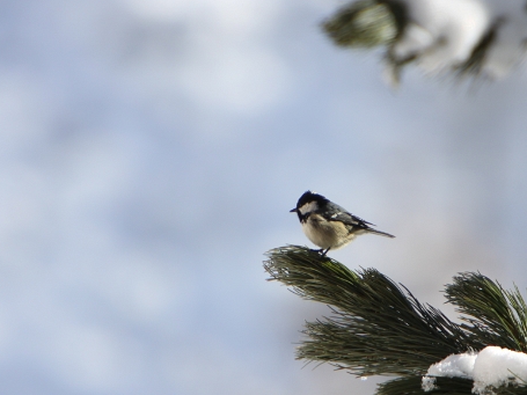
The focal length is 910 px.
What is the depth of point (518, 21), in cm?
27.4
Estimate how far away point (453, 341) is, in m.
0.440
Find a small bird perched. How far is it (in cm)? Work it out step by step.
Location: (329, 222)
Opposite edges: (290, 210), (393, 236)
Apparent size = sqrt((393 - 290)^2 + (236 - 210)^2) = 106 px
True size ≈ 10.4 cm
Depth = focal length * true size / apparent size = 910 * 10.4 / 106 = 89.3 cm
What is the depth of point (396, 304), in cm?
45.4
